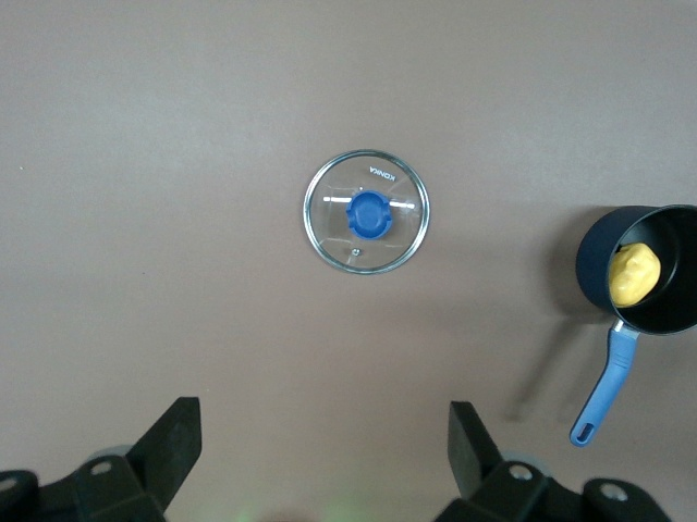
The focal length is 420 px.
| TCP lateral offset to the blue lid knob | Right 3.0 cm. |
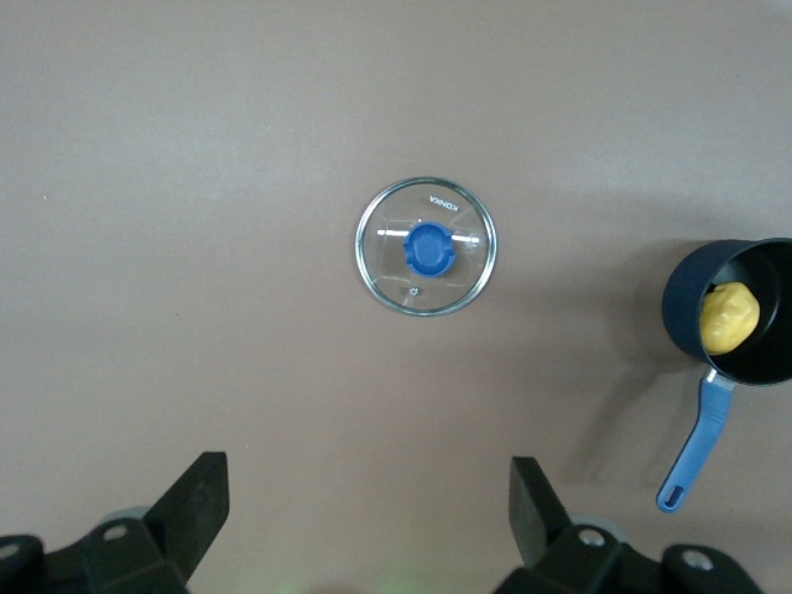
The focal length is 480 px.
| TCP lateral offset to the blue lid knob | Right 4.3 cm. |
